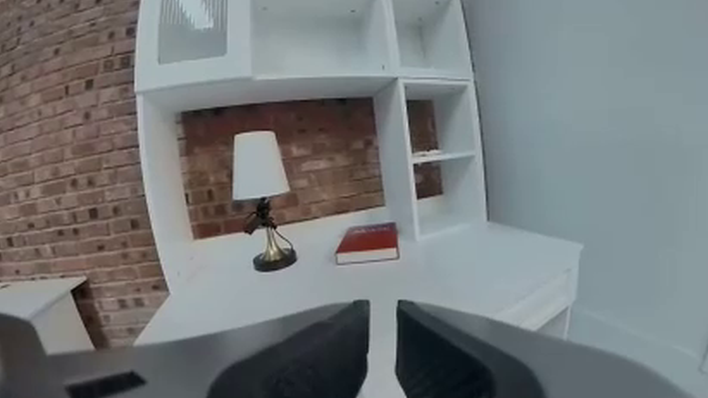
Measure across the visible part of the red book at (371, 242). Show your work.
Actual size ≈ 16.9 cm
Edges: (338, 247), (397, 240)
Size in the image = √((397 - 338)² + (247 - 240)²) = 59 px
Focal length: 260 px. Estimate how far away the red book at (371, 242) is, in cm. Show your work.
Depth = focal length × actual size / size in the image = 260 × 16.9 / 59 = 74.5 cm
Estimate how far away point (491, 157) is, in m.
1.206
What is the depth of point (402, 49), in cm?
100.2
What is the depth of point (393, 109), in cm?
81.1
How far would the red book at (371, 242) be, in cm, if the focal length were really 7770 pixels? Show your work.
Depth = focal length × actual size / size in the image = 7770 × 16.9 / 59 = 2225.6 cm
